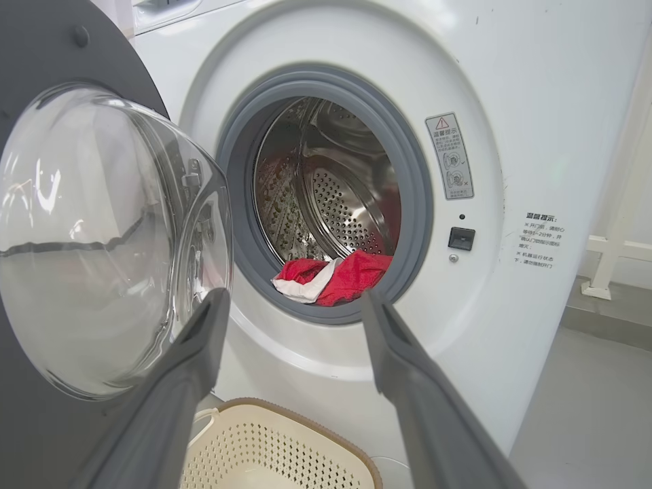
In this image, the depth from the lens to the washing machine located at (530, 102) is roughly 28.6 centimeters.
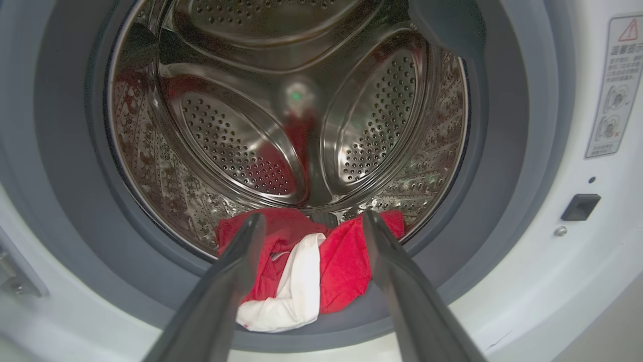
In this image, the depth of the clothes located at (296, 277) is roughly 25.2 centimeters.
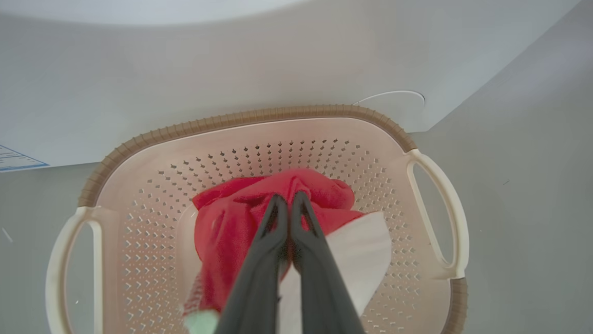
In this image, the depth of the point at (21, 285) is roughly 28.4 centimeters.
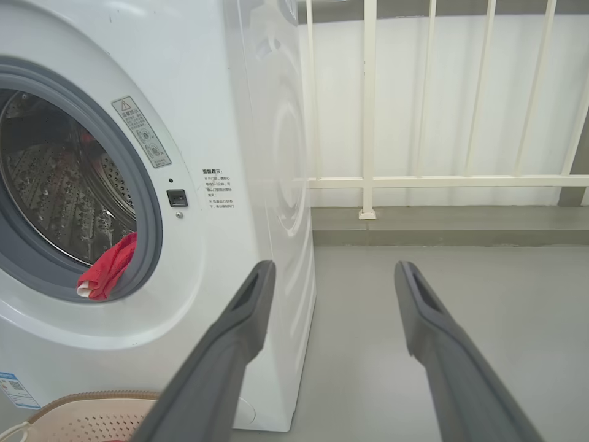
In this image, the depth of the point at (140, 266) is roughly 44.2 centimeters.
